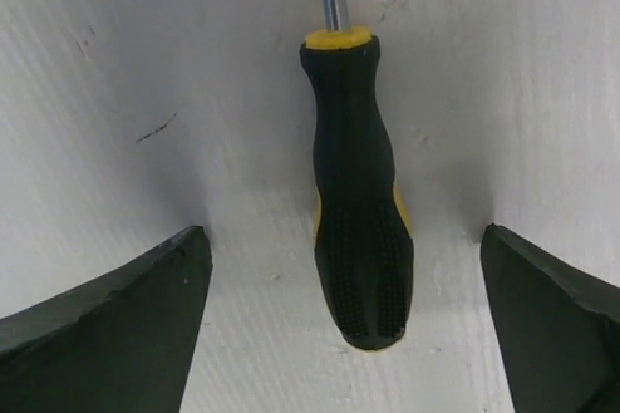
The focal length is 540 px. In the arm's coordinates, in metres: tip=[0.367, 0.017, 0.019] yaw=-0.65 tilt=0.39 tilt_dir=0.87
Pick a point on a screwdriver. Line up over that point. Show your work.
Screwdriver: at (364, 247)
Going straight down, the gripper lands at: (347, 235)
Offset right in the image ~ 0.004 m
Offset up in the image ~ 0.009 m (measured in the arm's xy plane; from this camera angle, the point appears below the landing spot)
Image right, in the arm's axes = (cos(yaw), sin(yaw)) = (cos(-0.65), sin(-0.65)) = (0.796, -0.605)
Image up, in the arm's axes = (-sin(yaw), cos(yaw)) = (0.605, 0.796)
Move = offset right * image right + offset up * image up = 0.004 * (0.796, -0.605) + 0.009 * (0.605, 0.796) = (0.009, 0.005) m
Target = tip + move = (0.367, 0.017) + (0.009, 0.005) = (0.376, 0.022) m
Distance to move = sqrt(0.009**2 + 0.005**2) = 0.010 m
Lined up before moving (within 0.02 m)? 0.010 < 0.02, so yes
